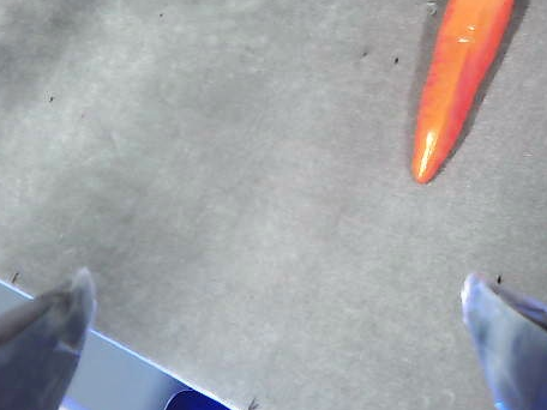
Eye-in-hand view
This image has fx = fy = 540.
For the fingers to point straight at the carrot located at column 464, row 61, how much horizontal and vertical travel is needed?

right: 0.111 metres and up: 0.023 metres

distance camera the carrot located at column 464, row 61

0.331 metres

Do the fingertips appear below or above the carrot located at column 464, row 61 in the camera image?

below

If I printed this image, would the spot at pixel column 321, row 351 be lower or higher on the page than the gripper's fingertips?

lower

